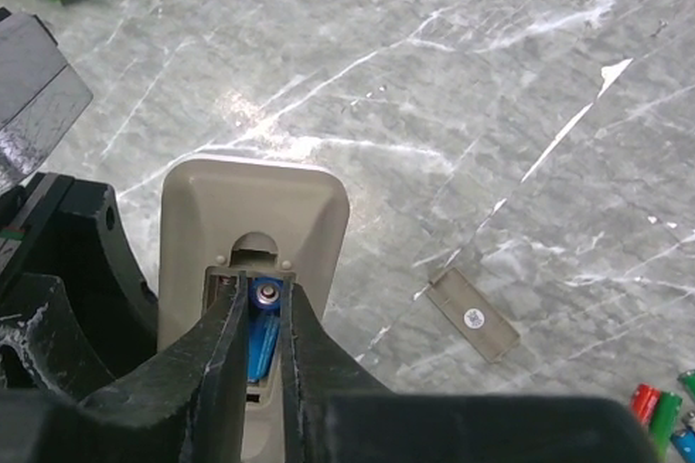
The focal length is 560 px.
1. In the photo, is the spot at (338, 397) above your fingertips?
no
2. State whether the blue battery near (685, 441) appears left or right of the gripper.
right
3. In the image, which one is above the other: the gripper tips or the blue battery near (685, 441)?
the gripper tips
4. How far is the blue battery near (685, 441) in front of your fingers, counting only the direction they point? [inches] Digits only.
0.8
